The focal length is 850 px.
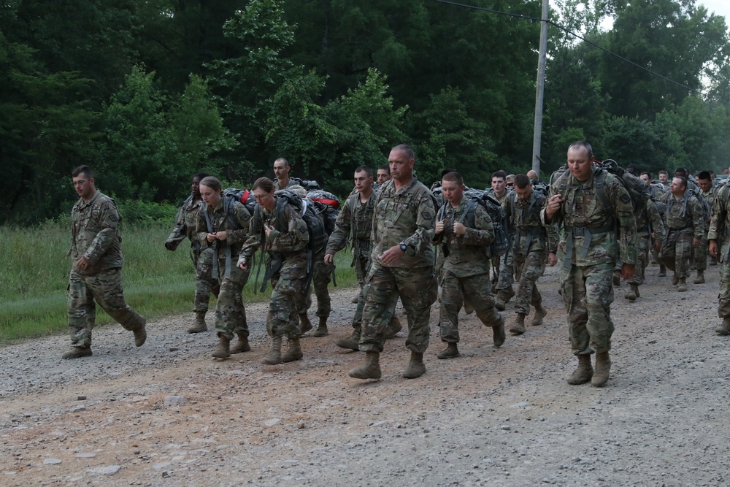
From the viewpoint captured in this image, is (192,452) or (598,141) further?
(598,141)

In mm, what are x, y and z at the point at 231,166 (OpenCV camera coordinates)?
(-4936, -2867, 31594)

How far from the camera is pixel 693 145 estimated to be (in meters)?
64.7

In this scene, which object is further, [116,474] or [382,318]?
[382,318]

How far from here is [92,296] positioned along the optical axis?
1014 cm

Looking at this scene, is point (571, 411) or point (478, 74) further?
point (478, 74)

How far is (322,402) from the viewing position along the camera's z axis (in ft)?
25.0

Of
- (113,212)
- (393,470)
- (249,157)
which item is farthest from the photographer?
(249,157)

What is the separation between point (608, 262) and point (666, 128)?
2116 inches

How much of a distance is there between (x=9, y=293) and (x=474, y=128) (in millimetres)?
28115

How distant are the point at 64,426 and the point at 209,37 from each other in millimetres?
31442

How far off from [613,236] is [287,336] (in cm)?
367

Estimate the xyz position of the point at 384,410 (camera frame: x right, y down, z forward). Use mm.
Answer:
(164, 1414, 7215)

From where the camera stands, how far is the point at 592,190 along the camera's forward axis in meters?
7.42

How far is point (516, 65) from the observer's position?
4428 cm

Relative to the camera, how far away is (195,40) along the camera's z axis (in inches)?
1455

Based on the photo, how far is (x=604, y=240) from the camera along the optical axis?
7395 mm

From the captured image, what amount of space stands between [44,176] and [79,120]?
2019mm

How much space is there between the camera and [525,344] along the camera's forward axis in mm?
10008

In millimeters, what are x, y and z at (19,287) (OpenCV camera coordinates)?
(-6083, 771, 15008)

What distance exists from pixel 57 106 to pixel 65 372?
16.9m

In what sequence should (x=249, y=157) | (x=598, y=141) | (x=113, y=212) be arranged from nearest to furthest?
(x=113, y=212), (x=249, y=157), (x=598, y=141)

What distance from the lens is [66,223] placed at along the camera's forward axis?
20875mm
